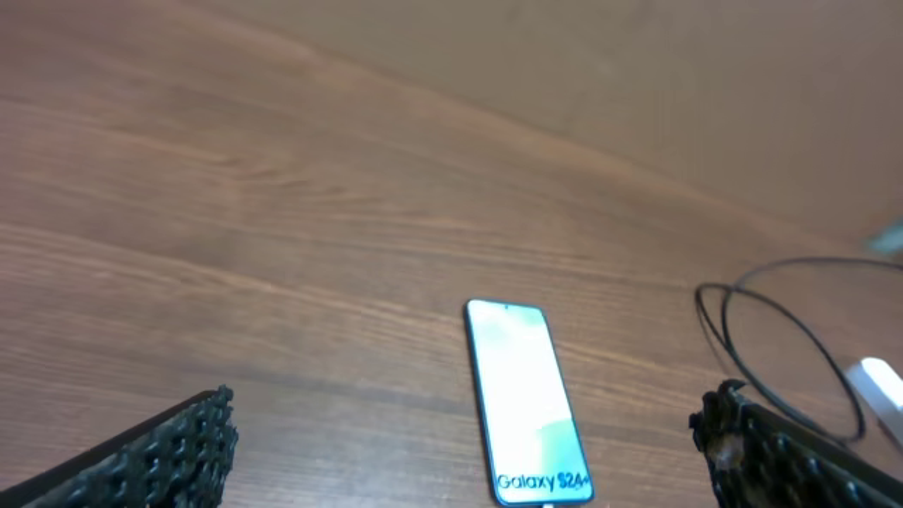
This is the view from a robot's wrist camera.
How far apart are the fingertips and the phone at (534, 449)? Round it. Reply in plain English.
25cm away.
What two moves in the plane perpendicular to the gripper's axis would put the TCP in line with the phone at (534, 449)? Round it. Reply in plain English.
Move the gripper 6cm right and 19cm down.
